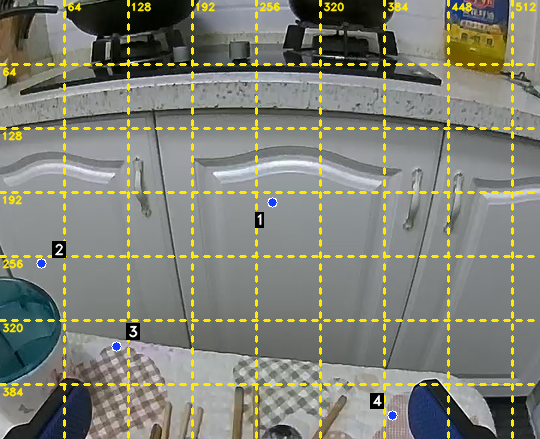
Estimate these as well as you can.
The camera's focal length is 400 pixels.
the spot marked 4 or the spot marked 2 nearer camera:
spot marked 4
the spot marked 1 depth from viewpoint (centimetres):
65
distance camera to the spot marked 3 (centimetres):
44
